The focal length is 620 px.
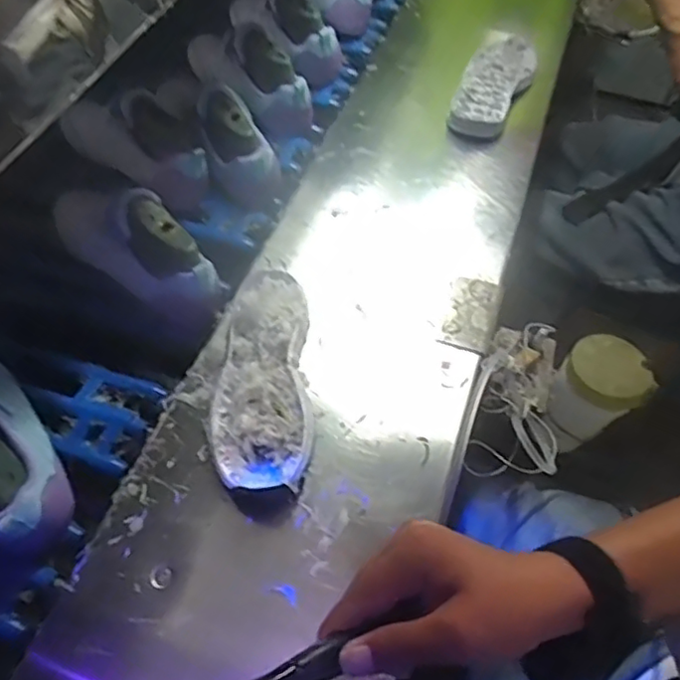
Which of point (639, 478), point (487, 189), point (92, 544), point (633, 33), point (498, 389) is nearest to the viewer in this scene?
point (92, 544)

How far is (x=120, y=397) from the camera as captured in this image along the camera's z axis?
57.9 cm

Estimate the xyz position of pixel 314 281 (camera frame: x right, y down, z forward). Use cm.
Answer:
(-2.5, -5.7, 61.4)

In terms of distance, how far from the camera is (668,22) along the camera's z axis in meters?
0.594

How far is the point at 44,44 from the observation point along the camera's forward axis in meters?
0.928

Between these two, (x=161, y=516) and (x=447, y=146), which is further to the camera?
(x=447, y=146)

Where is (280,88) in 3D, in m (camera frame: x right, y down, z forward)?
(-0.070, -0.296, 0.737)

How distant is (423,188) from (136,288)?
1.079ft

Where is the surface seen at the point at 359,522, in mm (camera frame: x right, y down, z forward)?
(15, 138, 473)

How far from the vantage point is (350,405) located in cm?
54.0

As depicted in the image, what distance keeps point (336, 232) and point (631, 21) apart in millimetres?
606

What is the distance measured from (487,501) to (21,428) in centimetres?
42.9

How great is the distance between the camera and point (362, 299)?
602 mm

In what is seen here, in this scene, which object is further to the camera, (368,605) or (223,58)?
(223,58)

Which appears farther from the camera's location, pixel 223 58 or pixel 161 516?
pixel 223 58

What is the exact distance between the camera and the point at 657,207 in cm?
80.2

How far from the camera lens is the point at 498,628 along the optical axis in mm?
321

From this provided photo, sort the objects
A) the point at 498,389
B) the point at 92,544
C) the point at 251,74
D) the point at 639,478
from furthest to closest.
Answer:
1. the point at 639,478
2. the point at 251,74
3. the point at 498,389
4. the point at 92,544

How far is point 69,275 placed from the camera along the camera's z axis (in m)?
0.683

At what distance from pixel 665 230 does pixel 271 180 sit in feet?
1.611

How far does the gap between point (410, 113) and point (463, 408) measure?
399 millimetres

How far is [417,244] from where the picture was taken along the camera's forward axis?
64.9cm

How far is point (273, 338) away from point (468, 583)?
275 millimetres
